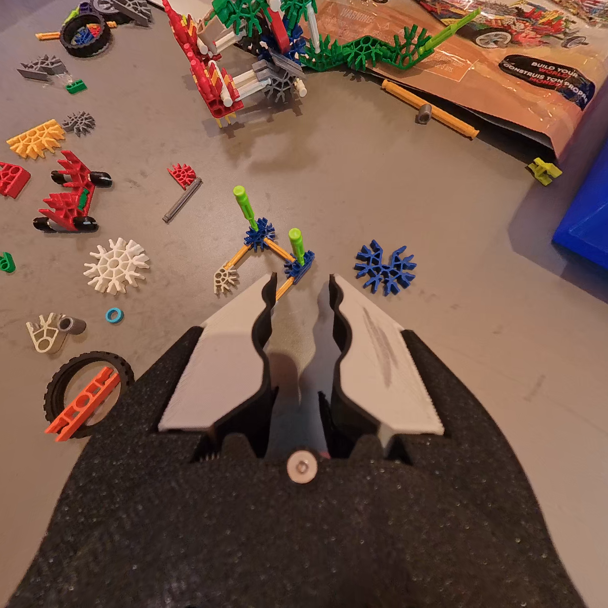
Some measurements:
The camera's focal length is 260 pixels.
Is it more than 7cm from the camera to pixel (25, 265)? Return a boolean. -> true
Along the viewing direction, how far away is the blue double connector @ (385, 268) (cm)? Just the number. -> 16.2
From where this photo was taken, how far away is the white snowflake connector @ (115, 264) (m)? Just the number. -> 0.166
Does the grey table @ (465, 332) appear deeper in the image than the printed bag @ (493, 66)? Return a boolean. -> false
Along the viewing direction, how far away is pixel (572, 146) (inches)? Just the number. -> 7.6
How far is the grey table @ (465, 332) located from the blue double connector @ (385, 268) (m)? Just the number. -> 0.061
